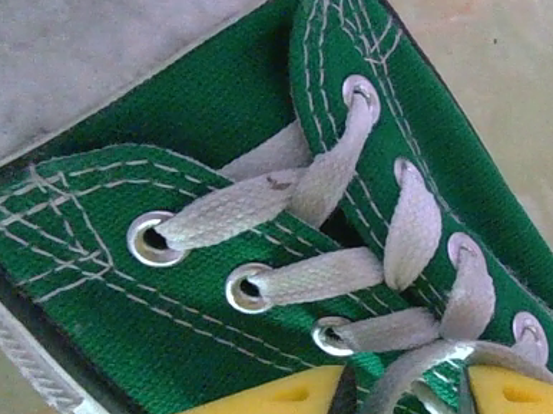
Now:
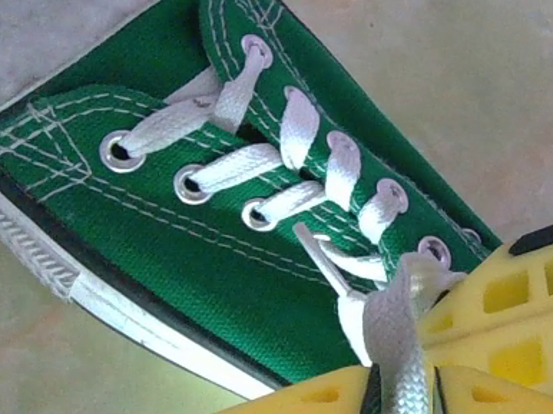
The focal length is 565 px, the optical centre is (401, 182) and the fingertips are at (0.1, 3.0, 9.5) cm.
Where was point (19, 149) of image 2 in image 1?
[13, 228]
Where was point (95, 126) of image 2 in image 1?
[123, 204]
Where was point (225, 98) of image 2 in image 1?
[314, 178]
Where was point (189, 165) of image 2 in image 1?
[250, 264]
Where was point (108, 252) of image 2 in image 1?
[124, 380]
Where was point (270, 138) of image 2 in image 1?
[369, 240]
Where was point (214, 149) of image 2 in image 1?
[287, 248]
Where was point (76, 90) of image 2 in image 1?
[101, 151]
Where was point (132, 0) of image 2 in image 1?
[196, 19]
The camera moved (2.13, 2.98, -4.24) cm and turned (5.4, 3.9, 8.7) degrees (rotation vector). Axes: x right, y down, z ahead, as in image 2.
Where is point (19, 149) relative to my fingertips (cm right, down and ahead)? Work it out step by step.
Same point in image 1: (13, 228)
Lens distortion: small
Corrected for the turn = (13, 228) rotated by (-5.4, -3.9, -8.7) degrees = (-37, 351)
Shift in y = 351 - 149 = 202 px
Pixels from centre = 351 - 182 = 169 px
Depth = (focal length × move down - pixels from centre × move ahead) / shift = (565 × 2.98 - 169 × (-4.24)) / 202 = (1683.7 - (-716.56)) / 202 = 2400.26 / 202 = 11.9 cm
Right of the camera ≈ -8.2 cm
Down from the camera ≈ -0.7 cm
Offset = (right, down, depth) - fingertips = (-8.2, -0.7, 11.9) - (0.1, 3.0, 9.5) = (-8.3, -3.7, 2.4) cm
Between the fingers? no
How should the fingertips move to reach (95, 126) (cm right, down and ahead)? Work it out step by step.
Same point in image 1: (123, 204)
Lens distortion: small
Corrected for the turn = (123, 204) rotated by (-5.4, -3.9, -8.7) degrees = (81, 306)
Shift in y = 306 - 126 = 180 px
Pixels from centre = 306 - 182 = 124 px
Depth = (focal length × move down - pixels from centre × move ahead) / shift = (565 × 2.98 - 124 × (-4.24)) / 180 = (1683.7 - (-525.76)) / 180 = 2209.46 / 180 = 12.3 cm
Right of the camera = (x - centre x) × depth / focal length = (95 - 401) × 12.3 / 565 = -6.7 cm
Down from the camera = (y - centre y) × depth / focal length = (126 - 182) × 12.3 / 565 = -1.2 cm
Offset = (right, down, depth) - fingertips = (-6.7, -1.2, 12.3) - (0.1, 3.0, 9.5) = (-6.8, -4.2, 2.8) cm
Between the fingers? no
